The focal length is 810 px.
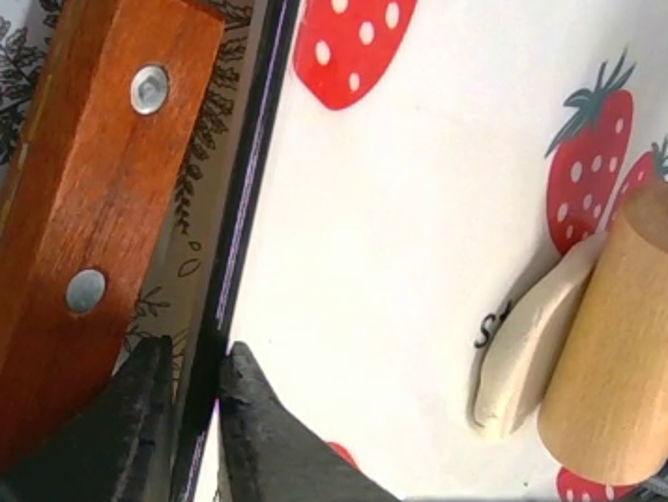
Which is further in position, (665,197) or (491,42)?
(665,197)

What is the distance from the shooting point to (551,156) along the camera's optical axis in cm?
23.4

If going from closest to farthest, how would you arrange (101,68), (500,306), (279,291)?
1. (101,68)
2. (279,291)
3. (500,306)

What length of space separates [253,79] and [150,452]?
0.196ft

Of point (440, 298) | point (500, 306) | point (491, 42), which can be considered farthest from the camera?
point (500, 306)

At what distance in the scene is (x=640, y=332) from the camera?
0.818 feet

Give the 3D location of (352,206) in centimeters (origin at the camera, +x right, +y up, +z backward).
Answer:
(0.3, 1.0, -17.7)

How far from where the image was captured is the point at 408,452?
0.240 meters

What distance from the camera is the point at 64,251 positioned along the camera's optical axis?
0.358 ft

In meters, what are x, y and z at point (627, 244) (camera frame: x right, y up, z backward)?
(0.082, 0.002, -0.246)

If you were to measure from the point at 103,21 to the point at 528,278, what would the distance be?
7.01 inches

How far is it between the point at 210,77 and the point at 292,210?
0.048 meters

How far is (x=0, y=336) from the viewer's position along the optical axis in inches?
4.24

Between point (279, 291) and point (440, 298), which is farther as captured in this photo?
point (440, 298)

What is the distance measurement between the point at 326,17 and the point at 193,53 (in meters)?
0.042

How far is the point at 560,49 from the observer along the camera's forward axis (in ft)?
0.712

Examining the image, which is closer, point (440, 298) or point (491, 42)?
point (491, 42)

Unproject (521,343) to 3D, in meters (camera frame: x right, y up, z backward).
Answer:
(0.054, -0.027, -0.249)

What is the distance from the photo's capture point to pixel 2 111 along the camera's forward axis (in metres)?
0.108

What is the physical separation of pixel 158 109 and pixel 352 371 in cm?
10.7

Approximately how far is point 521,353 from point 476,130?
0.079 m

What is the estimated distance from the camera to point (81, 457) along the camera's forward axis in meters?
0.086

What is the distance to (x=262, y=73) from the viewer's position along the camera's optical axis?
126 millimetres
